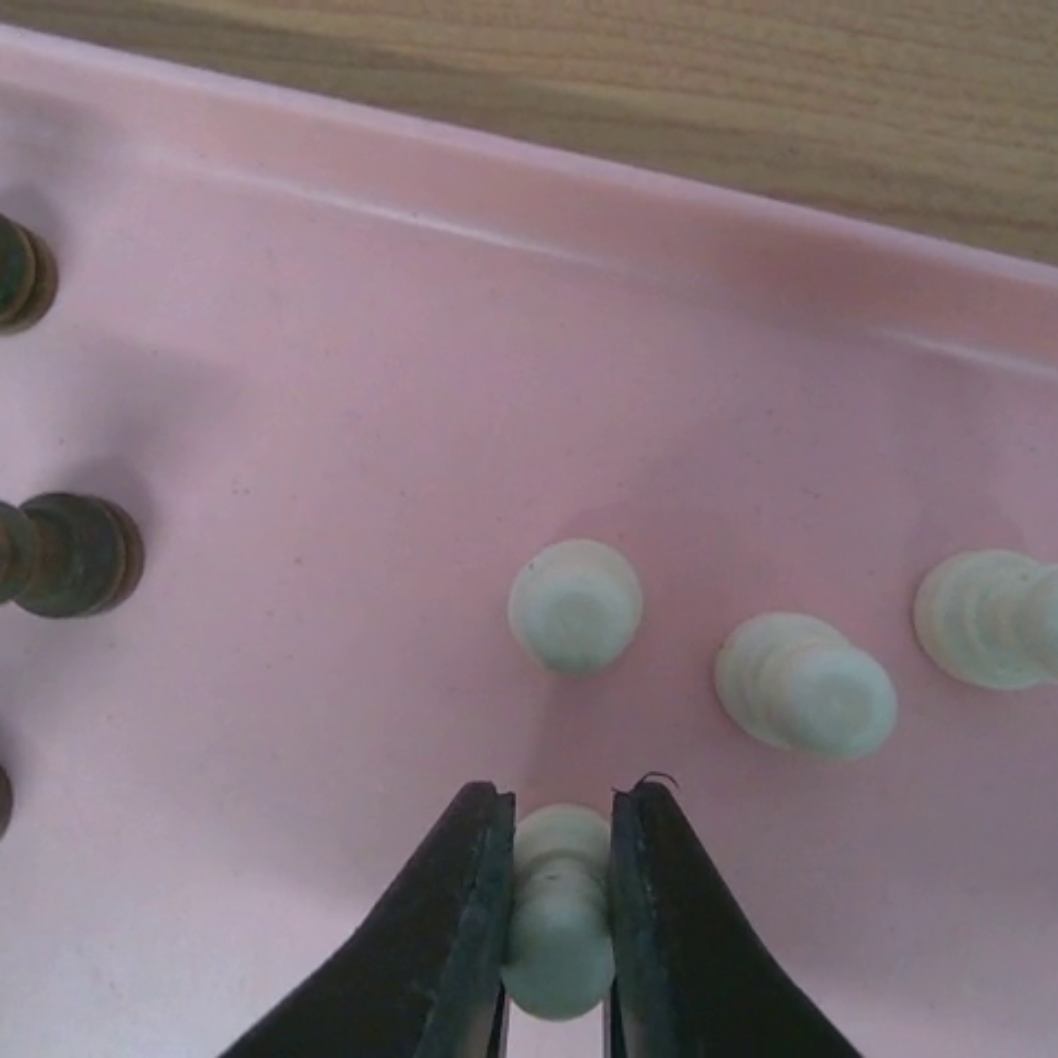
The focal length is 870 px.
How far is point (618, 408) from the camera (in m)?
0.107
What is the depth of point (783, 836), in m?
0.103
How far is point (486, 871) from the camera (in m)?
0.069
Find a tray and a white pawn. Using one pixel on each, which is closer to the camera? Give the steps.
Tray: at (369, 353), depth ~ 10.9 cm
White pawn: at (1010, 622), depth ~ 8.5 cm
Depths: 8.5 < 10.9
Closer to the camera: white pawn
